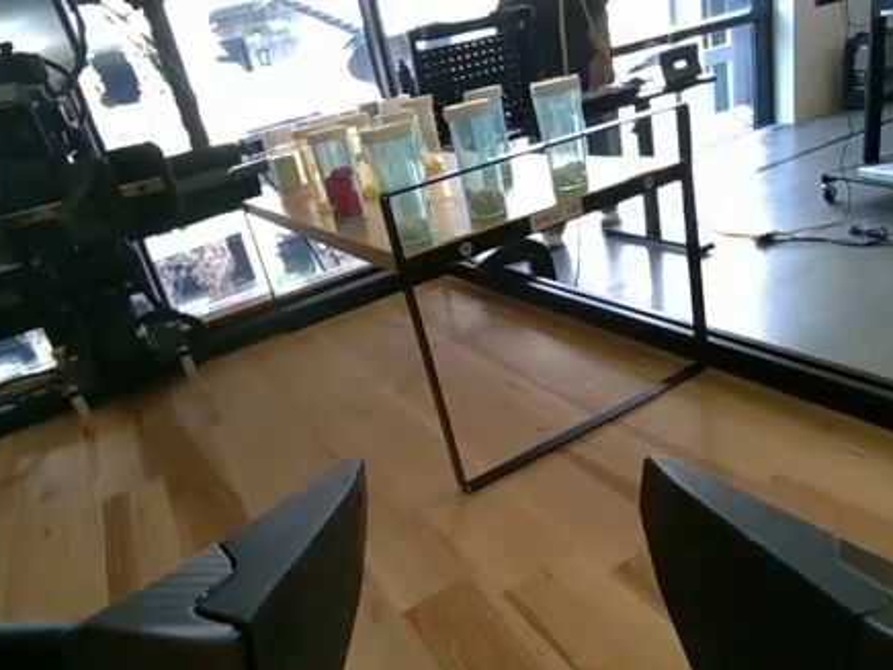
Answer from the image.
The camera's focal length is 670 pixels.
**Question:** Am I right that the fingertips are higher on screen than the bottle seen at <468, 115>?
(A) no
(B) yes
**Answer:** A

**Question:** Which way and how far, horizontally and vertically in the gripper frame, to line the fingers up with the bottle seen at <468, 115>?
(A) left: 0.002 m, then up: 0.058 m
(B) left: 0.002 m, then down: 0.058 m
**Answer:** A

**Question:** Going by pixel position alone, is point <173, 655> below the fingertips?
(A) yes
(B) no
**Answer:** A

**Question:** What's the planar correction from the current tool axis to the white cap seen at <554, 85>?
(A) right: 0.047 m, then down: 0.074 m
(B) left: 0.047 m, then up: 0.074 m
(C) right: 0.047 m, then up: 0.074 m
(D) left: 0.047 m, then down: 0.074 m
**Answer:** C

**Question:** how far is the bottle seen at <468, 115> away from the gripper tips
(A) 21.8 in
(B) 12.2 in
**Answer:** B

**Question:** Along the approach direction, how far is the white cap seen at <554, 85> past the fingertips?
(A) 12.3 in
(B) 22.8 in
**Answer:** A

